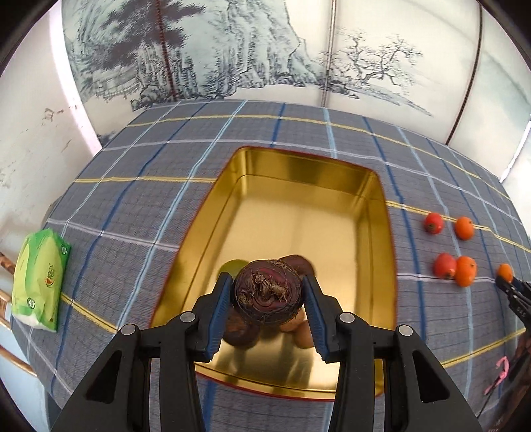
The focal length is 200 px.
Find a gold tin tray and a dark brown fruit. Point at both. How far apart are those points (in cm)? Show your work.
Gold tin tray: pixel (275, 203), depth: about 24.6 cm
Dark brown fruit: pixel (266, 293), depth: about 10.0 cm
Offset across the image: about 6.2 cm
Depth offset = 24.6 - 10.0 = 14.6 cm
Straight-line distance = sqrt(offset across the image^2 + depth offset^2) = sqrt(6.2^2 + 14.6^2) = 15.9 cm
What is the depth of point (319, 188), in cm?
26.0
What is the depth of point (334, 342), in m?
0.065
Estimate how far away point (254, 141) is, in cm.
33.3
